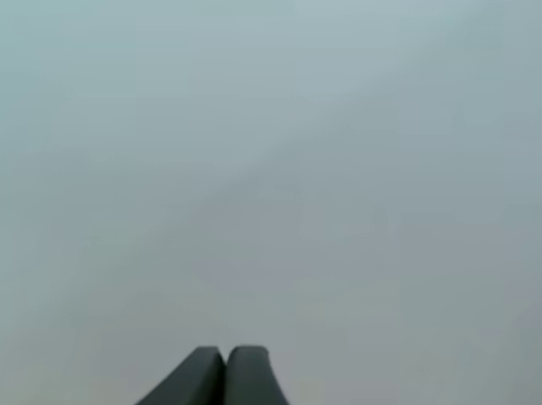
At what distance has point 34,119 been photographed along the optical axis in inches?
21.41

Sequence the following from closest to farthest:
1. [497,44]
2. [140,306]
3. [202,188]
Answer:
[497,44] < [202,188] < [140,306]

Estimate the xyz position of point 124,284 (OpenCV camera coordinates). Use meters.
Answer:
(-0.135, 0.076, 0.588)

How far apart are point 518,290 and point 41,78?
1.499ft

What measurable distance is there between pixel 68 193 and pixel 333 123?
240 millimetres

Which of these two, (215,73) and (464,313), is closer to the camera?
(215,73)

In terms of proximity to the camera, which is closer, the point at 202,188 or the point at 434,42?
the point at 434,42

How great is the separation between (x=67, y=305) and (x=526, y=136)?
0.441m

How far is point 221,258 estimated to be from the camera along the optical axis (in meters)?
0.573

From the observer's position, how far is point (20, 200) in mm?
568

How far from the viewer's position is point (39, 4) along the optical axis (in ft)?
1.684

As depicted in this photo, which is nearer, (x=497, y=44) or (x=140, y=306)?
(x=497, y=44)

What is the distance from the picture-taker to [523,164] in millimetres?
527

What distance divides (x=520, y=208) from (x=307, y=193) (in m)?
0.186

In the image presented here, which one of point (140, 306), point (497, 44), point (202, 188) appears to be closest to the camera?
point (497, 44)

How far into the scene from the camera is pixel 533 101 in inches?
20.08

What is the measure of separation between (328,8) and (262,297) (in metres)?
0.262

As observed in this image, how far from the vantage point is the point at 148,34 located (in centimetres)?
51.5

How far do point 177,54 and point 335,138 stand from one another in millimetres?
147

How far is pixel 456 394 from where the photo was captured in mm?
600

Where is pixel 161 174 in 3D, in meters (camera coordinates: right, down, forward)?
(-0.094, -0.025, 0.552)

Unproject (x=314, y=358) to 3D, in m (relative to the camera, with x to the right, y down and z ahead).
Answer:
(0.041, 0.150, 0.599)

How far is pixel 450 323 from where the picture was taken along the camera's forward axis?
1.895ft
